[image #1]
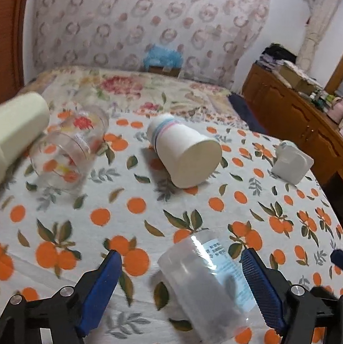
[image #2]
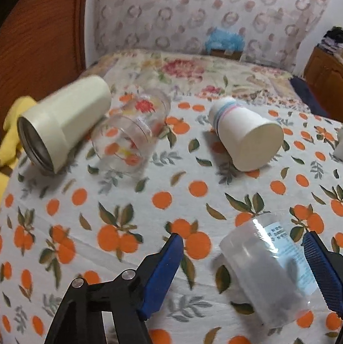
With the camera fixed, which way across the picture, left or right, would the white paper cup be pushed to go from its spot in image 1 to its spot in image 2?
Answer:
right
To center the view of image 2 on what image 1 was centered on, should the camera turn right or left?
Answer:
right
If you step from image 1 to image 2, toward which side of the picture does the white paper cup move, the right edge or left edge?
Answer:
right edge
